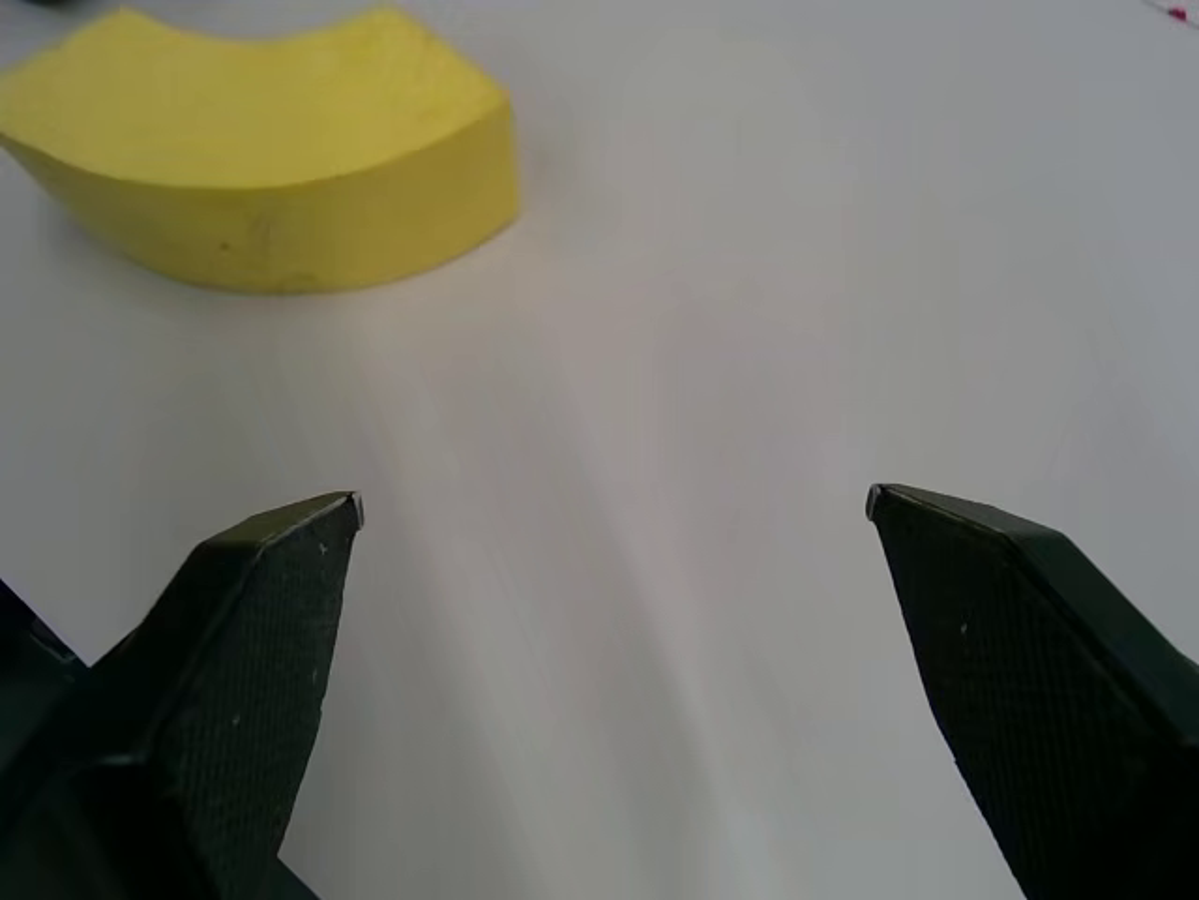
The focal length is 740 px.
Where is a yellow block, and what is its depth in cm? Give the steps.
Pixel: (263, 169)
Edge pixels: (258, 41), (260, 292)
Apparent size = sqrt((260 - 258)^2 + (292 - 41)^2) = 251 px
Actual size: about 6.2 cm
Depth = focal length * actual size / apparent size = 740 * 6.2 / 251 = 18.3 cm
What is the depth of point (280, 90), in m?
0.178
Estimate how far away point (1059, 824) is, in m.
0.062
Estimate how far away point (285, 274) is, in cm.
19.1
